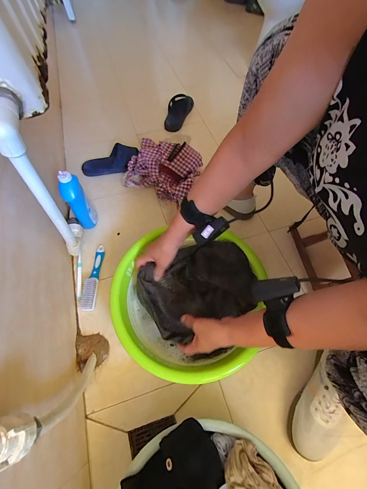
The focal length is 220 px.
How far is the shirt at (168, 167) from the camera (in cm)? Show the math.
Opposite edges: (131, 157), (194, 180)
Actual size across the line of sight ≈ 22.7 cm
Apparent size = √((194 - 131)² + (180 - 157)²) = 67 px
Distance from the camera = focal length · actual size / apparent size = 220 · 22.7 / 67 = 74.5 cm
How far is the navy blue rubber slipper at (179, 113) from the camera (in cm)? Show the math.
Opposite edges: (185, 94), (167, 131)
Actual size across the line of sight ≈ 18.1 cm
Apparent size = √((185 - 167)² + (131 - 94)²) = 41 px
Distance from the camera = focal length · actual size / apparent size = 220 · 18.1 / 41 = 97.1 cm
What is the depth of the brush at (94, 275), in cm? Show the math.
Opposite edges: (99, 245), (87, 311)
Actual size across the line of sight ≈ 18.7 cm
Apparent size = √((99 - 87)² + (311 - 245)²) = 67 px
Distance from the camera = focal length · actual size / apparent size = 220 · 18.7 / 67 = 61.4 cm
